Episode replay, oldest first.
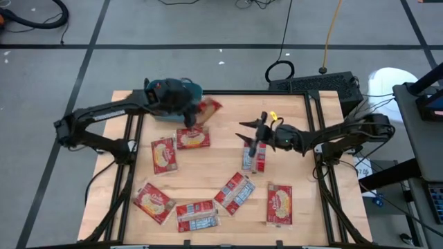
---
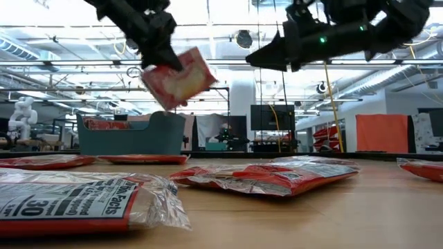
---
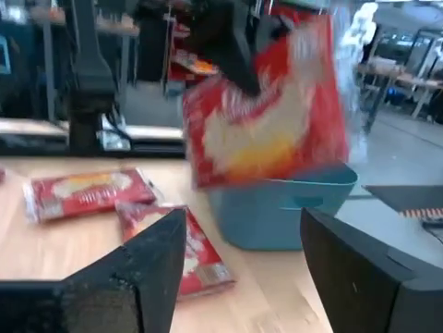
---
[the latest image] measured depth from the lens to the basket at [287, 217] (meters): 0.4
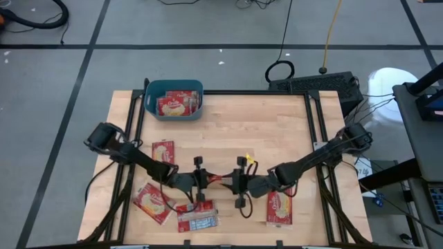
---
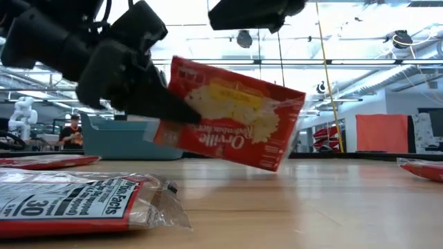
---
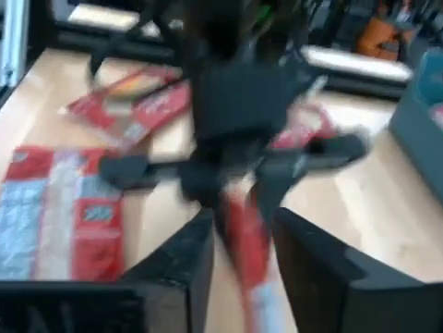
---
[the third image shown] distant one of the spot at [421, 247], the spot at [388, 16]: spot at [388, 16]
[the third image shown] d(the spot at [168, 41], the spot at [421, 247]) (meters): 3.2
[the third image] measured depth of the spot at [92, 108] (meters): 0.5
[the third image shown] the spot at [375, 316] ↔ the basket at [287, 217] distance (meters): 0.3
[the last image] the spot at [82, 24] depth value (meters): 0.5
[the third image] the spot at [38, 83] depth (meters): 2.3
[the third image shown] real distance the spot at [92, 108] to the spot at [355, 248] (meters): 0.5
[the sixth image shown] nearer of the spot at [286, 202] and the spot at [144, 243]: spot at [144, 243]
